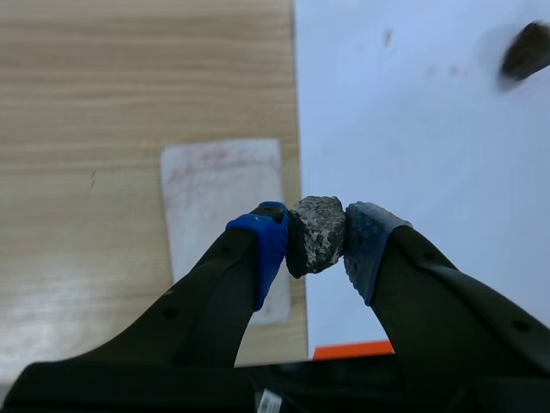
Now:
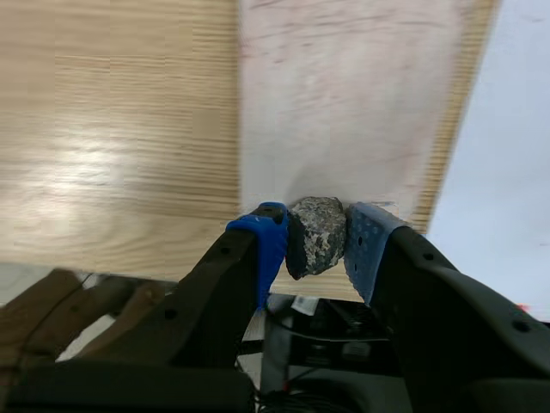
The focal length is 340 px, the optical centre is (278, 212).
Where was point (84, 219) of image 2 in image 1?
[63, 333]
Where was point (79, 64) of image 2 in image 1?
[66, 227]
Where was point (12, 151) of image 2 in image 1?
[13, 289]
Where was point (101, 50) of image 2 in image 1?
[80, 217]
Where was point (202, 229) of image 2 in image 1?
hidden
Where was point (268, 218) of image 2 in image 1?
on the gripper
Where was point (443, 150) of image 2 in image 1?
hidden
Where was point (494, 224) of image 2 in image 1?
[343, 281]
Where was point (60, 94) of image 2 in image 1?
[52, 246]
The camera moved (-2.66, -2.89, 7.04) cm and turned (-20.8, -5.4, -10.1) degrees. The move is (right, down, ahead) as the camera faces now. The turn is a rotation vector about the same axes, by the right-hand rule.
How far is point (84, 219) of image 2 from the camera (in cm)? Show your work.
Same point in image 1: (63, 333)
Lens distortion: small
With the camera's turn undone = (63, 333) rotated by (20.8, 5.4, 10.1) degrees = (107, 170)
Disparity in y = 170 - 219 = -49 px
Pixels from centre = 170 - 212 = -42 px
Depth = (focal length × move down - pixels from centre × move ahead) / disparity = (340 × (-2.89) - (-42) × 7.04) / (-49) = (-982.6 - (-295.68)) / (-49) = -686.92 / (-49) = 14.0 cm
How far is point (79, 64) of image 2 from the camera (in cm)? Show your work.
Same point in image 1: (66, 227)
Lens distortion: small
With the camera's turn undone = (66, 227) rotated by (20.8, 5.4, 10.1) degrees = (107, 66)
Disparity in x = 107 - 79 = 28 px
Pixels from centre = 107 - 278 = -171 px
Depth = (focal length × move right - pixels from centre × move ahead) / disparity = (340 × (-2.66) - (-171) × 7.04) / 28 = (-904.4 - (-1203.84)) / 28 = 299.44 / 28 = 10.7 cm
